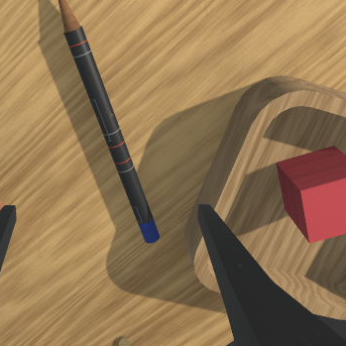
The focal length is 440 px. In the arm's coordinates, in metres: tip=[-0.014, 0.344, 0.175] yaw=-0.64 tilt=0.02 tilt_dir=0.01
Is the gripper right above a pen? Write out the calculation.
Pen: pixel (107, 120)
Going straight down, the gripper lands at: (104, 131)
Error right in the picture ≈ 0.002 m
Error up in the picture ≈ 0.006 m
Picture right, in the arm's axes = (cos(yaw), sin(yaw)) = (cos(-0.64), sin(-0.64)) = (0.802, -0.597)
Picture up, in the arm's axes = (-sin(yaw), cos(yaw)) = (0.597, 0.802)
Move = error right × picture right + error up × picture up = 0.002 × (0.802, -0.597) + 0.006 × (0.597, 0.802) = (0.005, 0.004) m
New position = tip + move = (-0.014, 0.344) + (0.005, 0.004) = (-0.009, 0.348) m
Distance to move = √(0.005² + 0.004²) = 0.006 m
Lined up (within 0.02 m)? 0.006 < 0.02, so yes
